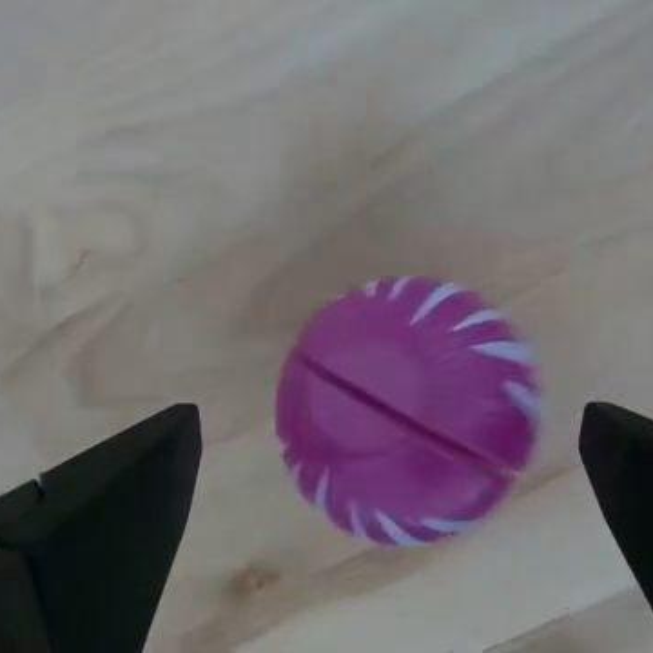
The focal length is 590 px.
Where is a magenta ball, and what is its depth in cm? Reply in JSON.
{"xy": [407, 390], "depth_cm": 10.7}
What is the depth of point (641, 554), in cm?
8.9
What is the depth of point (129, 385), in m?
0.15
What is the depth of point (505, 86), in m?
0.13
